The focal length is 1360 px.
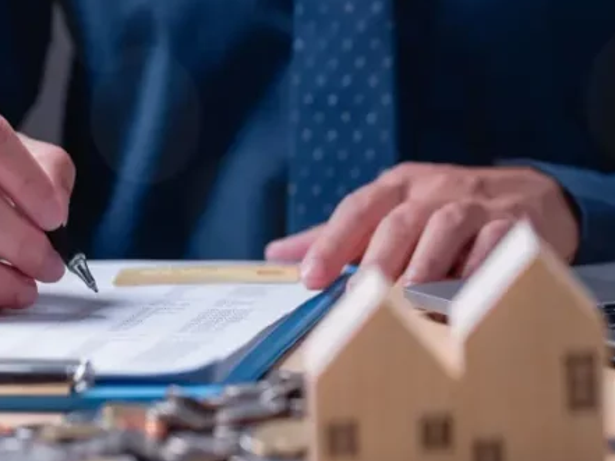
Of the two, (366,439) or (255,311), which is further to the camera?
(255,311)

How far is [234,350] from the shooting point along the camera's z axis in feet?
2.26

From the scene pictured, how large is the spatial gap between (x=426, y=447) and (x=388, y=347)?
0.04 meters

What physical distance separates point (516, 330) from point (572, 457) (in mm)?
51

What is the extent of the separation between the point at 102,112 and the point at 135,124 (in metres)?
0.05

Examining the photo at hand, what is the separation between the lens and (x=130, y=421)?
1.86 ft

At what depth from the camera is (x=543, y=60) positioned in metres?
1.47

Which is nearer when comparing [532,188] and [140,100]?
[532,188]

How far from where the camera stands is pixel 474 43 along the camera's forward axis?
1437mm

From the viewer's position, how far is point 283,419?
1.85ft

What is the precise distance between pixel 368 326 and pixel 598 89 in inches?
44.4

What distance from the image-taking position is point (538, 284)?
17.7 inches

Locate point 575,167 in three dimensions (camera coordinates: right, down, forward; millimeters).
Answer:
(267, -63, 1369)

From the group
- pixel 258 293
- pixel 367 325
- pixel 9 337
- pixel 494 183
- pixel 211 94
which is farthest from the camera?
pixel 211 94

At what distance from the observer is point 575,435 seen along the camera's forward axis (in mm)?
462

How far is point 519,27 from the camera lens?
145 centimetres

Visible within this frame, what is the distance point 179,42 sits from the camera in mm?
1418

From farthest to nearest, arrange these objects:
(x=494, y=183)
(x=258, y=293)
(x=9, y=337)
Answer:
(x=494, y=183)
(x=258, y=293)
(x=9, y=337)

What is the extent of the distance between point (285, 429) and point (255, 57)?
2.97 ft

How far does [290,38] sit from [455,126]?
0.20 m

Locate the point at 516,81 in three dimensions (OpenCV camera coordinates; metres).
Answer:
(0.22, -0.16, 1.46)

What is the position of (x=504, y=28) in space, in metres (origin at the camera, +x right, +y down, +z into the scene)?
(0.21, -0.21, 1.44)

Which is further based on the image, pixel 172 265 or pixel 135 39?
pixel 135 39
